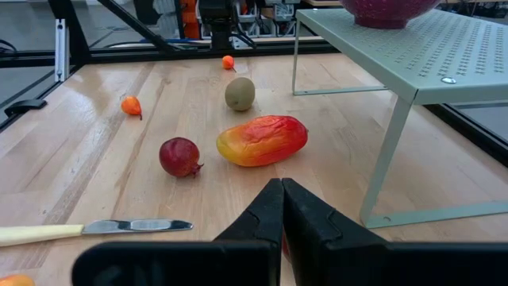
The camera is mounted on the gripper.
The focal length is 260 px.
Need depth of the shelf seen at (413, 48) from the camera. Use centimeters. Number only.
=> 25.0
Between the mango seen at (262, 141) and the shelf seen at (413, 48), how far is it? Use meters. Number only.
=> 0.186
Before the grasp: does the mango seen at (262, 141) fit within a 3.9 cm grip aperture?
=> no
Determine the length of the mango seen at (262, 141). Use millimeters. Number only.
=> 118
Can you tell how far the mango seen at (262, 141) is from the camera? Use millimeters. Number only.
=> 319
